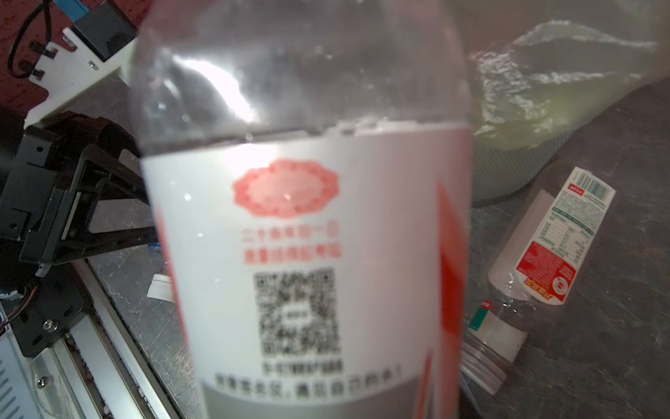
The z-distance from the camera to pixel (518, 81) is 6 inches.
The Euclidean distance from pixel (608, 312) to pixel (573, 8) measures 11 inches.
Between pixel (664, 286) and pixel (530, 16), the one lying at greater depth is pixel (664, 286).
